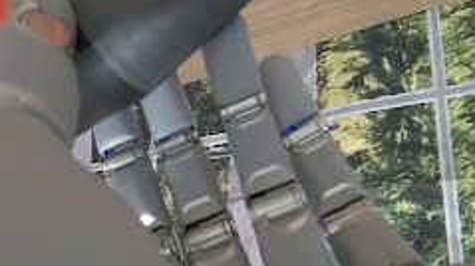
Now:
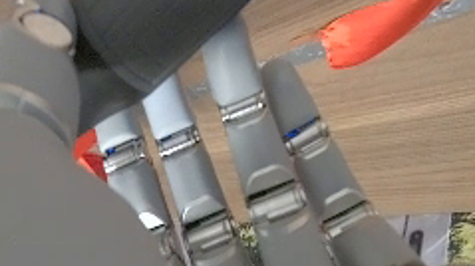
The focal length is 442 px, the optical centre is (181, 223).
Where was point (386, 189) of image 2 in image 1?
[250, 32]
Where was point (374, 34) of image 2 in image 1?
out of view
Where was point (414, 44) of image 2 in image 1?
out of view
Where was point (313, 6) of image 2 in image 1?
out of view
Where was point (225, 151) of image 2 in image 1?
hidden
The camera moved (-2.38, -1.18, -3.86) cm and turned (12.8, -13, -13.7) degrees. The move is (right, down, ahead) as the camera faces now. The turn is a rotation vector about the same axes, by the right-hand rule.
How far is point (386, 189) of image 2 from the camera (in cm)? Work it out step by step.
Match in image 1: (250, 32)
Lens distortion: small, but non-square pixels can throw off triangulation
Depth ≈ 50.5 cm
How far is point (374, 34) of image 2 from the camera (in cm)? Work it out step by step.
Match in image 1: out of view, so can't triangulate
Depth ≈ 33.0 cm
